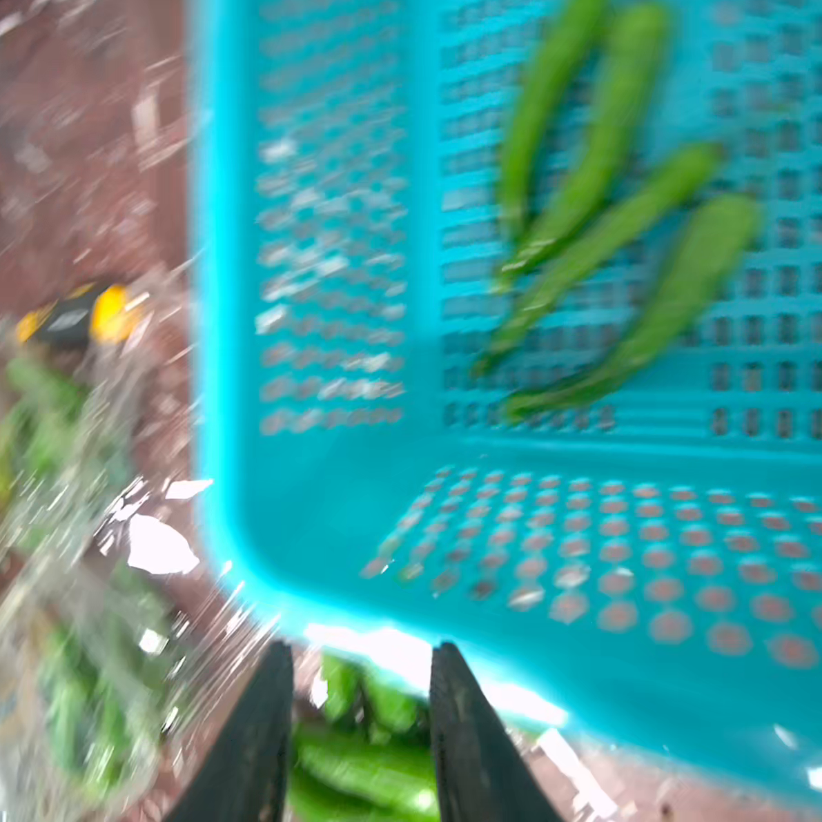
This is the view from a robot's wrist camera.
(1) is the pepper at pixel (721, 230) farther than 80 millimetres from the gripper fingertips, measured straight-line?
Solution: Yes.
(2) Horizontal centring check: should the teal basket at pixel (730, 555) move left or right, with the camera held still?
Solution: Left.
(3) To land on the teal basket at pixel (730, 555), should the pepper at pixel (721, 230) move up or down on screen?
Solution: Down.
